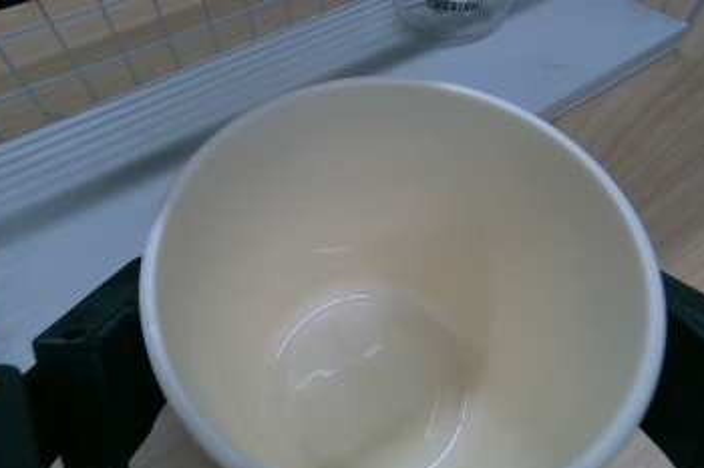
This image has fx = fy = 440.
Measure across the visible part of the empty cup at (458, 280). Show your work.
Real size ~ 8.1 cm
Edges: (141, 280), (660, 280)
Size in the image = 660 - 141 = 519 px
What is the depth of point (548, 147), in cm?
8.4
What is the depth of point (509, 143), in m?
0.088
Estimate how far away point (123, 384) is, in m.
0.069
